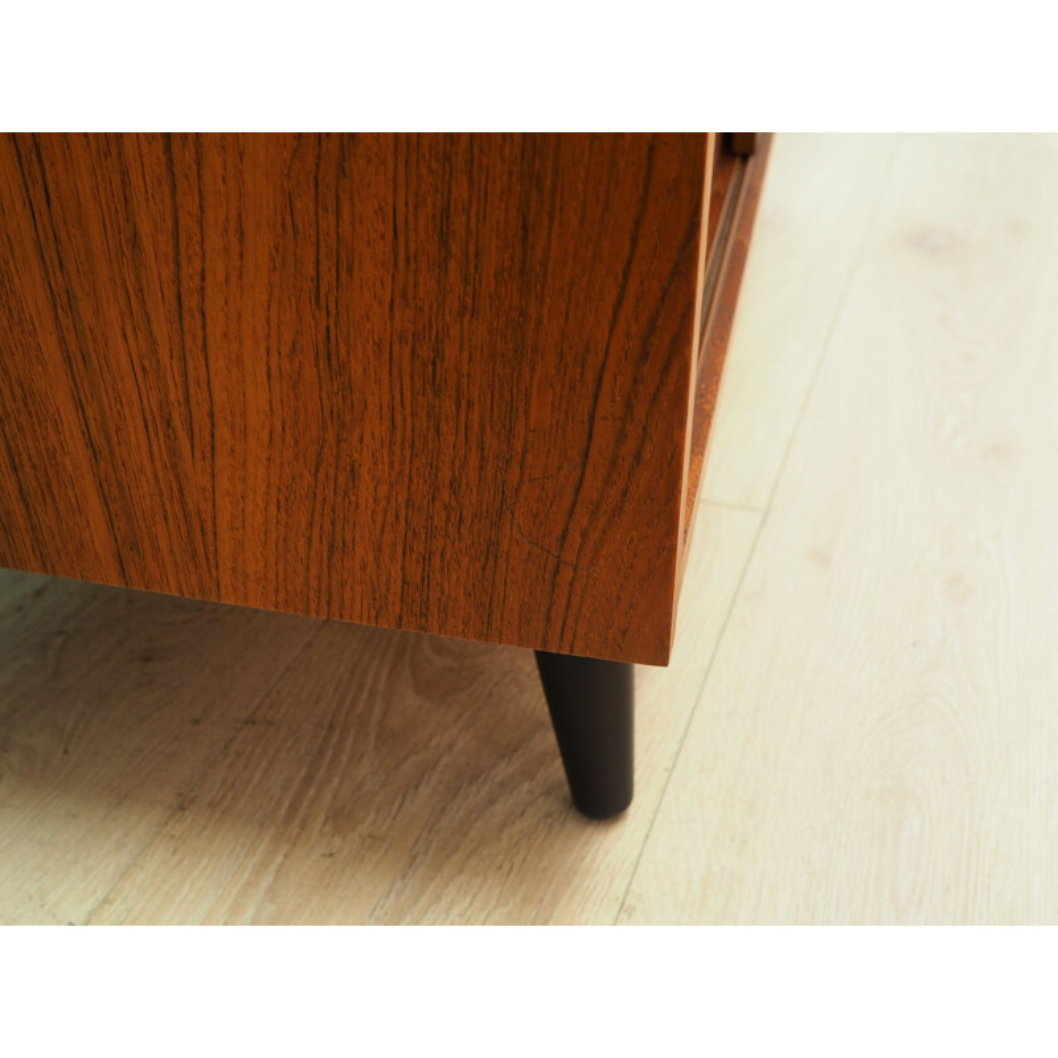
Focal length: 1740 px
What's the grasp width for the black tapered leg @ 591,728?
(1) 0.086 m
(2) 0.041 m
2
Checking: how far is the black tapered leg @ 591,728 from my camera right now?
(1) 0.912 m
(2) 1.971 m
1
